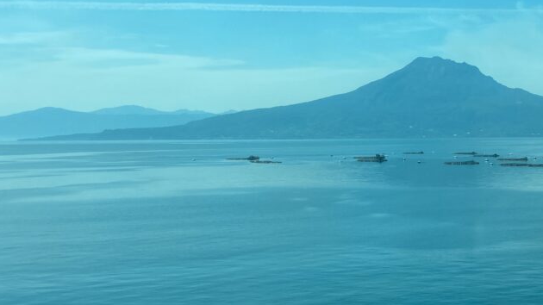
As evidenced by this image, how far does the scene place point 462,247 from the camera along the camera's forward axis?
42802 millimetres

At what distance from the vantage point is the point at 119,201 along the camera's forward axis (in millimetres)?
76129

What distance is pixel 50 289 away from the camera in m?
33.6

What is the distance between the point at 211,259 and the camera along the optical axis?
40686 mm

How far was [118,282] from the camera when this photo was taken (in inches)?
1376

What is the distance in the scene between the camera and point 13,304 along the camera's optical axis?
31.1 metres

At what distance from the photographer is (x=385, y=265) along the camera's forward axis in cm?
3731

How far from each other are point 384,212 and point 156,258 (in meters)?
26.1

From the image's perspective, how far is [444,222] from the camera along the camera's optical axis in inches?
2154

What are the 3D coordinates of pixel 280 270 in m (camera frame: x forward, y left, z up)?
(36.97, -0.46, -5.98)

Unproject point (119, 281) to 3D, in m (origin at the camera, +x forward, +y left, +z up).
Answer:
(35.14, 7.20, -6.14)

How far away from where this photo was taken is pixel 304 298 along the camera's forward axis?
99.2ft

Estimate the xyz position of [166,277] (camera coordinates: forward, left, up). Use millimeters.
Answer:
(35415, 5021, -6043)
